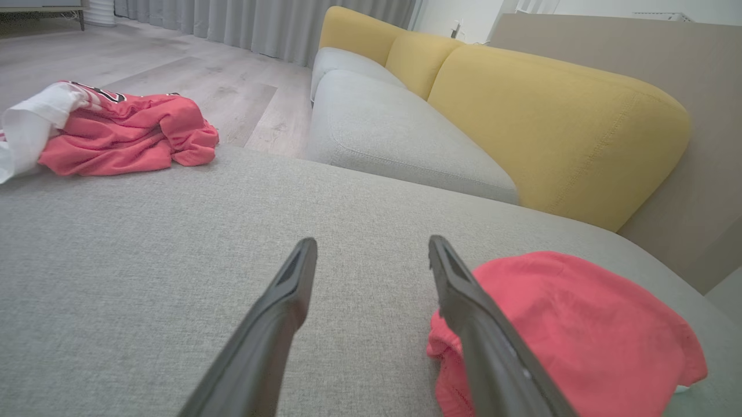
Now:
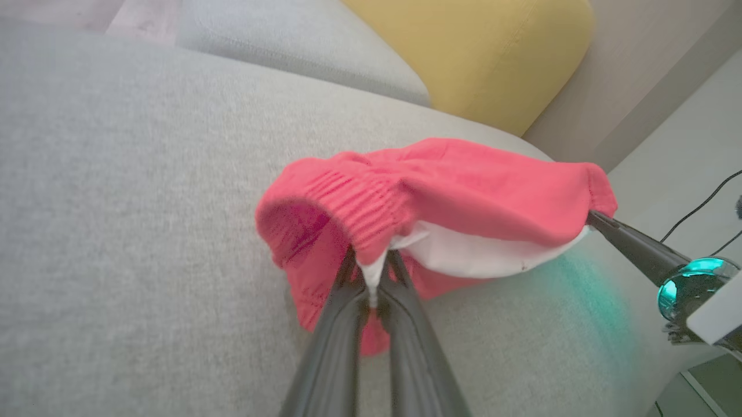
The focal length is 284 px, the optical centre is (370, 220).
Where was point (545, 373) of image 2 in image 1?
out of view
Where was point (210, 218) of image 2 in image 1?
[372, 306]
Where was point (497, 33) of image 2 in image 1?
[585, 137]
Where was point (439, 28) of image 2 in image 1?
[526, 131]
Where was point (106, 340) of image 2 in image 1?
[323, 384]
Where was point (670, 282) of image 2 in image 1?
out of view
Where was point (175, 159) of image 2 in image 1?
[347, 260]
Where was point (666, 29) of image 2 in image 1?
out of view
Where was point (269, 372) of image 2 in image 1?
out of view
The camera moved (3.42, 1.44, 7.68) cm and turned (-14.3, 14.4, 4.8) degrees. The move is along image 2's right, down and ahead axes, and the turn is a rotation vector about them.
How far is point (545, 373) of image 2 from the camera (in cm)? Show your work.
In image 1: out of view, so can't triangulate
Estimated depth: about 19.0 cm
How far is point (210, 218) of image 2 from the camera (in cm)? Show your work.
In image 1: (372, 306)
Lens distortion: small
Without the rotation = (372, 306) rotated by (14.3, -14.4, -4.8) degrees = (305, 236)
Shift in x = 305 - 210 = 95 px
Pixels from centre = 305 - 370 = -65 px
Depth = (focal length * move right - pixels from centre * move ahead) / shift = (284 * 3.42 - (-65) * 7.68) / 95 = (971.28 - (-499.2)) / 95 = 1470.48 / 95 = 15.5 cm
